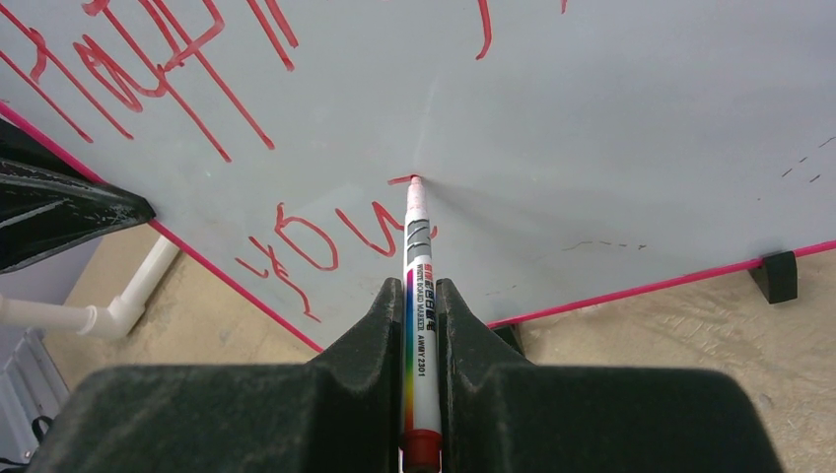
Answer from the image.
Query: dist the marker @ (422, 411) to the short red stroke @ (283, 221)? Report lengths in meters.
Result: 0.159
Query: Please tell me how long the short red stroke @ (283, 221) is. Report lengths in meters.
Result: 0.046
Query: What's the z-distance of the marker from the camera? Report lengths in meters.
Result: 0.094
